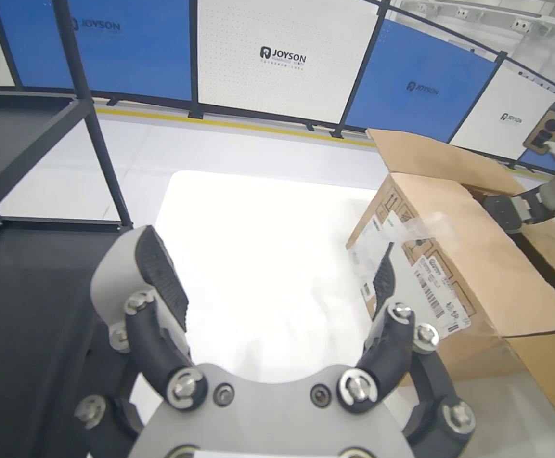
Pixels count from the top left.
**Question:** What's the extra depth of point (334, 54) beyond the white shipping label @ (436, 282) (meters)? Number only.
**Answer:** 1.76

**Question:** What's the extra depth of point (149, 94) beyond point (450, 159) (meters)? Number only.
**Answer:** 1.61

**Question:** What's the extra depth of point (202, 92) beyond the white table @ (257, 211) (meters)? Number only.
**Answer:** 1.58

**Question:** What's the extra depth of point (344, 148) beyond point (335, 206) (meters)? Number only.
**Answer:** 1.82

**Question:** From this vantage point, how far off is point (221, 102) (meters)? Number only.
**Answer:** 2.13

